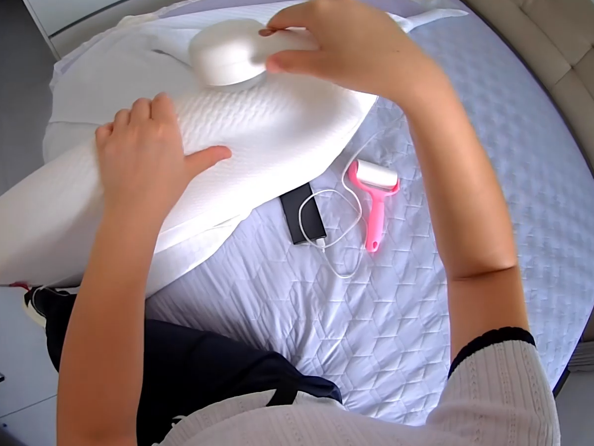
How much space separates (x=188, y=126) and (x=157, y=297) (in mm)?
373

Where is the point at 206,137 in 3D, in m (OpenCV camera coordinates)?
(-0.084, -0.084, 0.276)

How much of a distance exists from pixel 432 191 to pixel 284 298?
0.38 metres

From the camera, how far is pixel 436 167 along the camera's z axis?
218 millimetres

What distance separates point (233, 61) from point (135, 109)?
10.8 cm

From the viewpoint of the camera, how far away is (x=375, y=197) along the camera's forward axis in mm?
625

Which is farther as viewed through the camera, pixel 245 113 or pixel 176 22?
pixel 176 22

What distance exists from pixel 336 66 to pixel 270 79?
0.12m

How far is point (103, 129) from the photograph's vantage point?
9.55 inches

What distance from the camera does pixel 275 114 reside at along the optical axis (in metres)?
0.29

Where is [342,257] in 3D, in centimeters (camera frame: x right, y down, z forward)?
(9.1, 6.7, 59.2)

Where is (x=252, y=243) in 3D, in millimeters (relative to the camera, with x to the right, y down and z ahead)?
(-85, 38, 573)

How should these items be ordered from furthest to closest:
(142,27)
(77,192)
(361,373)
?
(142,27) > (361,373) > (77,192)

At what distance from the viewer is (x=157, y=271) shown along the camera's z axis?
0.51 meters

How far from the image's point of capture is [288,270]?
22.47 inches

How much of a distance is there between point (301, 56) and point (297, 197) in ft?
1.36

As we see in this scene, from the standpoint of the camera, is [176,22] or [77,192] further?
[176,22]

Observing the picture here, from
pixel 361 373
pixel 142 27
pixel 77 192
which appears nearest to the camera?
pixel 77 192

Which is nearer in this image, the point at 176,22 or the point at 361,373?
the point at 361,373

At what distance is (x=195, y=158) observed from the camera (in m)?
0.28

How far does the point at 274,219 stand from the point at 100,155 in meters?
0.39

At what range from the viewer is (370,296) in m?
0.59

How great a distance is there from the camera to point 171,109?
0.838ft
